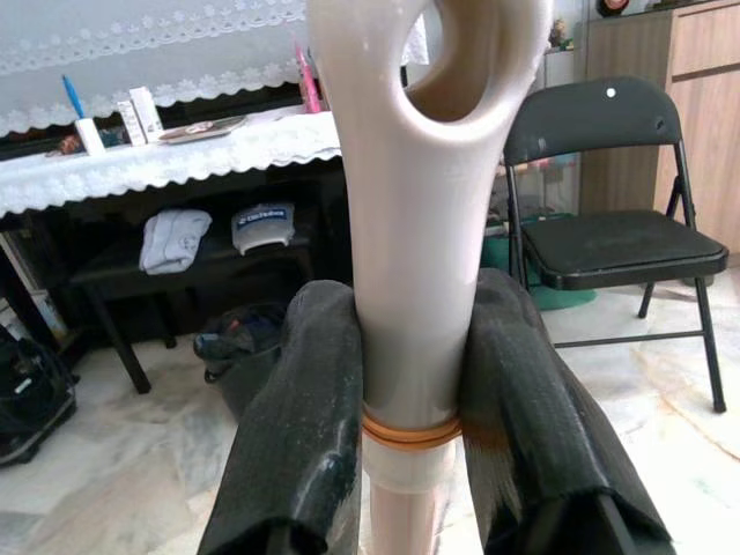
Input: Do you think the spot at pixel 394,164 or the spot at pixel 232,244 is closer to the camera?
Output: spot at pixel 394,164
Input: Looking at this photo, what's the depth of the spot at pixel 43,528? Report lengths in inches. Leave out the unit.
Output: 40.2
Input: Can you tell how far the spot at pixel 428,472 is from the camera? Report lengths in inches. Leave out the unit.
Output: 4.0
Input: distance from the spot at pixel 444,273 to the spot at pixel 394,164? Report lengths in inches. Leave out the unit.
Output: 0.7
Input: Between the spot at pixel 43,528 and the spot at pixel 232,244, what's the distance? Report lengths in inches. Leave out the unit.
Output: 29.6
